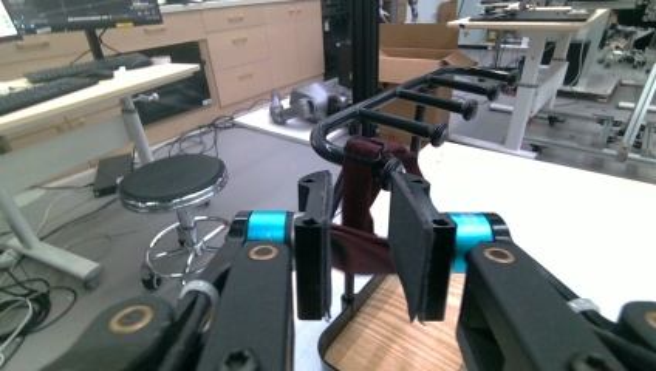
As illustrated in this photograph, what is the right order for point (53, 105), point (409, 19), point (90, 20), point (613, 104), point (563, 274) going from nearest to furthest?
point (563, 274), point (53, 105), point (90, 20), point (613, 104), point (409, 19)

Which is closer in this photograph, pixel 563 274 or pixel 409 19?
pixel 563 274

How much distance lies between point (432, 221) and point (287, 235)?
3.6cm

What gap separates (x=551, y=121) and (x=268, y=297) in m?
2.614

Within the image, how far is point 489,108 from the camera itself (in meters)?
2.556

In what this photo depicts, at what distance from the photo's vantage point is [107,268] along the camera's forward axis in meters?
1.274

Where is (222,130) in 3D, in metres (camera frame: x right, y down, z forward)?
(-0.781, -0.404, 2.471)

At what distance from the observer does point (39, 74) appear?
123.4 centimetres

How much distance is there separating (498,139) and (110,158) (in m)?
2.389

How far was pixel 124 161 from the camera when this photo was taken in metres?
2.003

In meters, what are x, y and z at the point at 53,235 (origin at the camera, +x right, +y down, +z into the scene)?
(-1.210, 0.222, 1.466)

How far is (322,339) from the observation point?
0.813 feet

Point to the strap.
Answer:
(359,192)

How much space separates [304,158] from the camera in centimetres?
199.5

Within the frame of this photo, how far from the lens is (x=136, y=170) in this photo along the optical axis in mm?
1048

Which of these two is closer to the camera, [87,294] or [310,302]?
[310,302]

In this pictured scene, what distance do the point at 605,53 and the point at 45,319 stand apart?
471.5 centimetres

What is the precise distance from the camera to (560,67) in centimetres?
201.6
